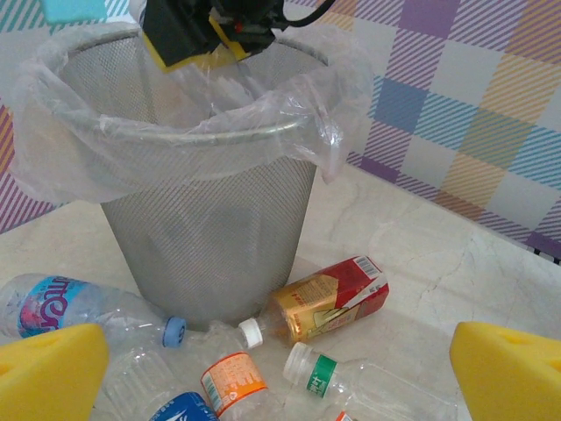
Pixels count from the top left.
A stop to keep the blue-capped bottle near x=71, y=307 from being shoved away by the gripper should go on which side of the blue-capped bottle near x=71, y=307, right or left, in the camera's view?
Left.
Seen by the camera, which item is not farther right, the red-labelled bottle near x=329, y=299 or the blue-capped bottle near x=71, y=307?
The blue-capped bottle.
